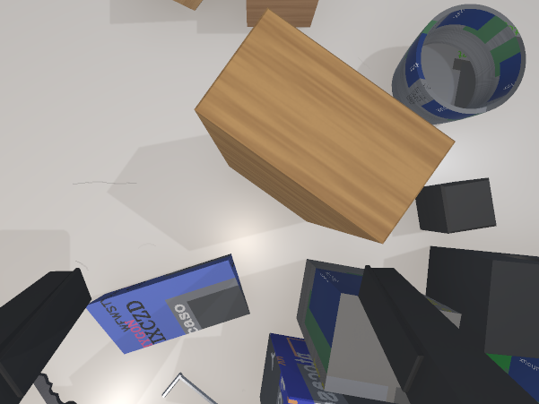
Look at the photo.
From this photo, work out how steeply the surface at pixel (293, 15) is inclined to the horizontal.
90 deg
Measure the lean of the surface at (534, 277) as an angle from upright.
90 deg
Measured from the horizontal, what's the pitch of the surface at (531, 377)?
90 deg
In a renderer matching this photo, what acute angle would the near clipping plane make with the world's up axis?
86 deg
